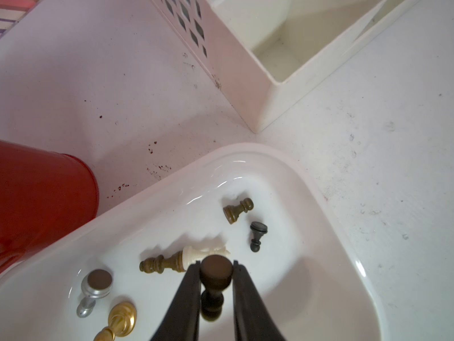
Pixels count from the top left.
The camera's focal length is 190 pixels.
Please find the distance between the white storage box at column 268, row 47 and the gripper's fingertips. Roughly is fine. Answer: 0.20 m
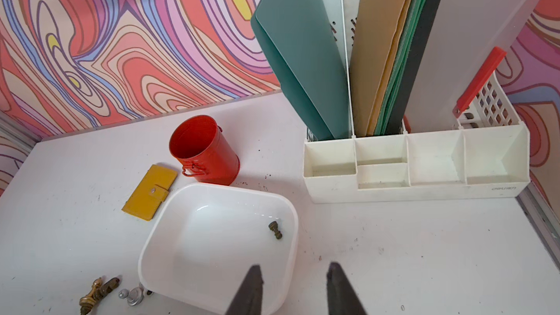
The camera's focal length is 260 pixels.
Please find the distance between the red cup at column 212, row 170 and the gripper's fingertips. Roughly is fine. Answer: 0.43 m
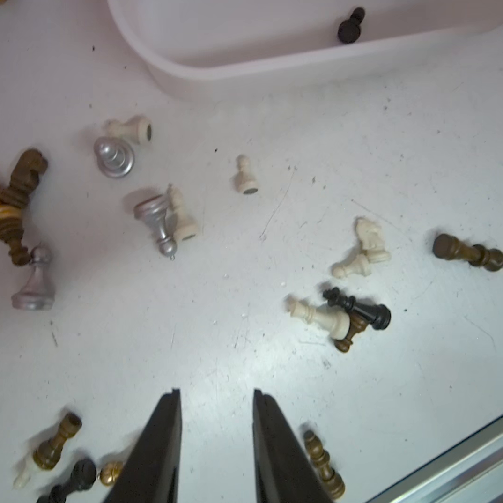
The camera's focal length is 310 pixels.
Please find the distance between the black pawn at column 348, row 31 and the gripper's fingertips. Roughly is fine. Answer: 0.25 m
